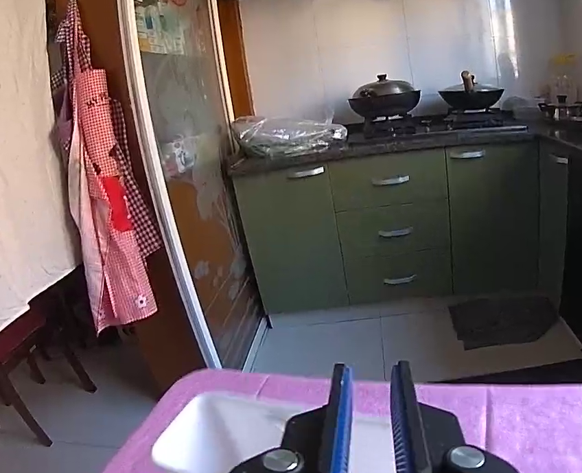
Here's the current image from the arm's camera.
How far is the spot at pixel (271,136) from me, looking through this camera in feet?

5.7 feet

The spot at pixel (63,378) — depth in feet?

6.3 feet

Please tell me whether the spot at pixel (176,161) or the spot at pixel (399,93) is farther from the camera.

The spot at pixel (399,93)

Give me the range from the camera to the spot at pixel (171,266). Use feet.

4.2 feet

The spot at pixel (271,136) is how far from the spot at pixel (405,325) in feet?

3.3 feet

